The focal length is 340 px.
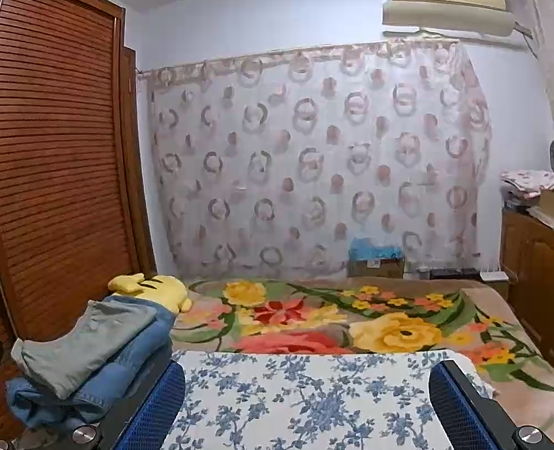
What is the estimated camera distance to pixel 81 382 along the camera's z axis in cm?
38.5

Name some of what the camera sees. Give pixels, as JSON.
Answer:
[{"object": "louvred wooden wardrobe", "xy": [4, 199]}]

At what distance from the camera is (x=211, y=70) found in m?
2.144

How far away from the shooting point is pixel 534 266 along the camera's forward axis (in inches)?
59.46

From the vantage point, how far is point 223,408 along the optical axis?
0.416m

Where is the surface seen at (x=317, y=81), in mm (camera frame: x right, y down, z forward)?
(230, -896, 2034)

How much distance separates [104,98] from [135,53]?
133.4 centimetres

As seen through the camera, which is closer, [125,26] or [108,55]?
[108,55]

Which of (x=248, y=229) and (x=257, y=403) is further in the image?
(x=248, y=229)

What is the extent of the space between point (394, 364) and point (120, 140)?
1.321 meters

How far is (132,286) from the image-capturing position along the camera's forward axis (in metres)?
1.152

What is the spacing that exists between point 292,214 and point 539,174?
1.575 m

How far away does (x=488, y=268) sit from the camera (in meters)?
1.965

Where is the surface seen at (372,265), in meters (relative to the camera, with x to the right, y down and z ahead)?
(0.533, 0.224, 1.912)

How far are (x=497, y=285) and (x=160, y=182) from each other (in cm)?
228.9

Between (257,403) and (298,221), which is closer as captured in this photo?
(257,403)

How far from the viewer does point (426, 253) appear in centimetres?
204.0

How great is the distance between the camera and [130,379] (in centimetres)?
44.9
